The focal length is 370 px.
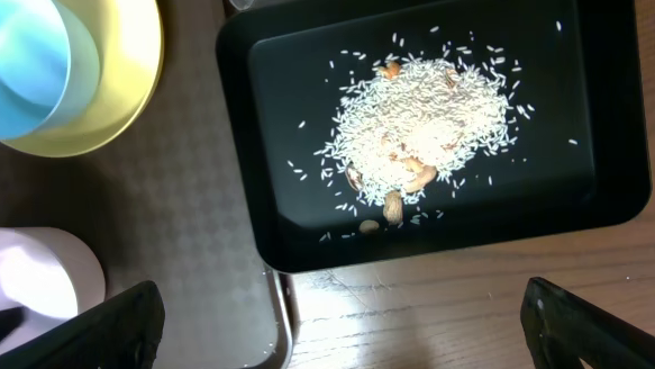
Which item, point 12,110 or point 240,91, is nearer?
point 240,91

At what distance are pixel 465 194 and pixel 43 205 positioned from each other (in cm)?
36.1

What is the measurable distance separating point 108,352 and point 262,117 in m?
0.231

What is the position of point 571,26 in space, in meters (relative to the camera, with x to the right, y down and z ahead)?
(0.178, -0.115, 0.258)

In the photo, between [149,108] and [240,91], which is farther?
[149,108]

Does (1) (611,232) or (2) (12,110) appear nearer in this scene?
(1) (611,232)

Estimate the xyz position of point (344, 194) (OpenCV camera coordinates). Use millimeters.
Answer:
(14, 7, 293)

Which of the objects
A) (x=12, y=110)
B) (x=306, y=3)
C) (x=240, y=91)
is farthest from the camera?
(x=12, y=110)

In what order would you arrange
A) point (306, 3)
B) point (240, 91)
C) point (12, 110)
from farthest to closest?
point (12, 110), point (240, 91), point (306, 3)

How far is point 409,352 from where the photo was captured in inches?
12.18

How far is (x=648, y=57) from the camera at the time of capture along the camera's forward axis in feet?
0.842

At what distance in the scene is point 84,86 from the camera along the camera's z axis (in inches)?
10.92

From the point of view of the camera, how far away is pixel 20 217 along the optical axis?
1.075ft

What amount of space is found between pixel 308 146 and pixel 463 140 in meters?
0.120

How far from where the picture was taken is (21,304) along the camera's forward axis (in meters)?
0.335

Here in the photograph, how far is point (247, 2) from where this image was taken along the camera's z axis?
0.277m

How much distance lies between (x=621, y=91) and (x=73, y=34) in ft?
1.255

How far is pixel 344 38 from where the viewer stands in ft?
0.906

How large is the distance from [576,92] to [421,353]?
9.47 inches

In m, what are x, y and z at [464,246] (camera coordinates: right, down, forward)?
(0.097, 0.044, 0.255)

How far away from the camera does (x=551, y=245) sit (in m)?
0.284

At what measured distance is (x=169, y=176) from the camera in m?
0.308

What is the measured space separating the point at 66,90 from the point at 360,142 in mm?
213
